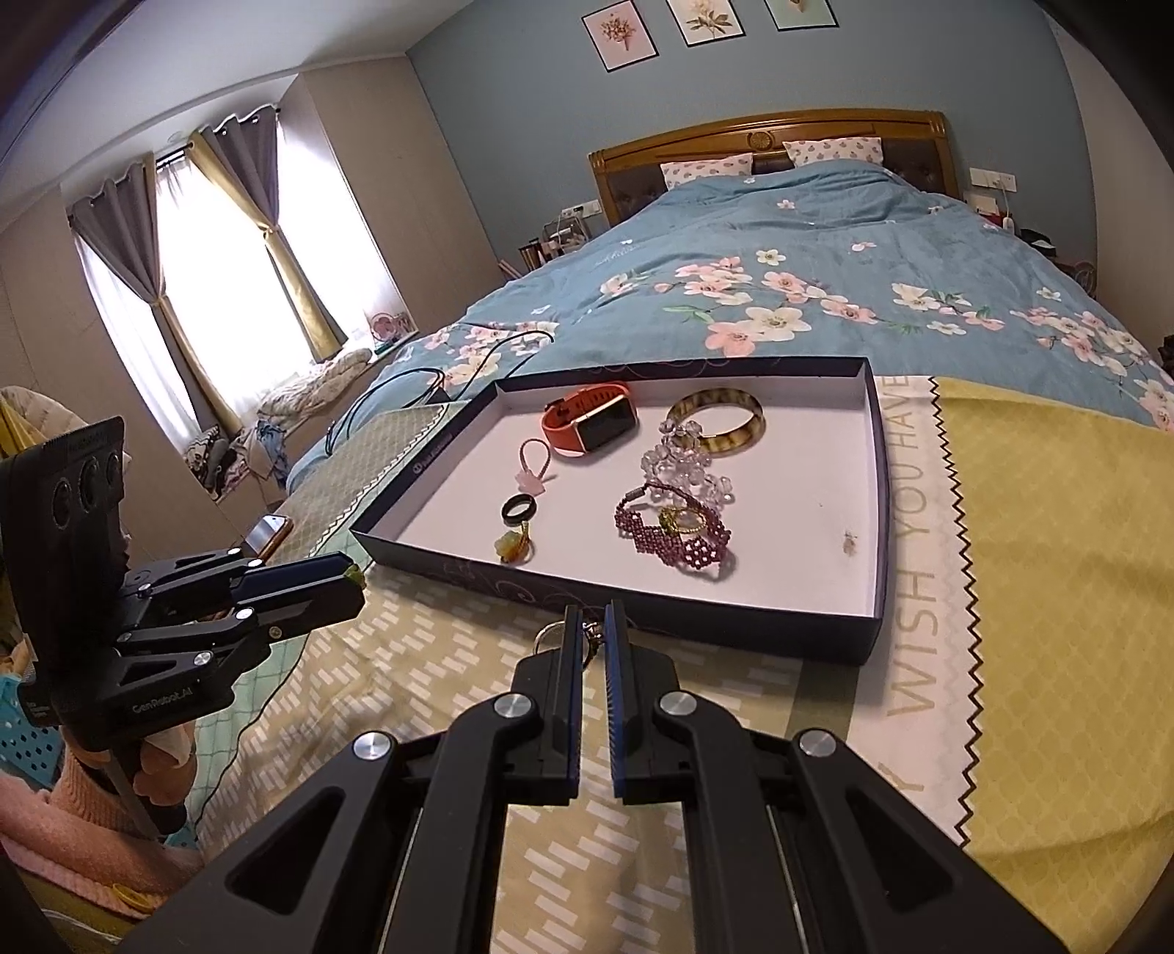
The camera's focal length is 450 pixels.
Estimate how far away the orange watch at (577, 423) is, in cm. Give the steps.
Actual size: about 6.2 cm
Opposite edges: (547, 439), (630, 398)
Size in pixels = sqrt((630 - 547)^2 + (439 - 398)^2) = 93 px
Distance = focal length * actual size / size in pixels = 450 * 6.2 / 93 = 30.0 cm
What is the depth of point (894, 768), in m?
0.11
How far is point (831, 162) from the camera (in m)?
1.20
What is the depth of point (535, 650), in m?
0.20
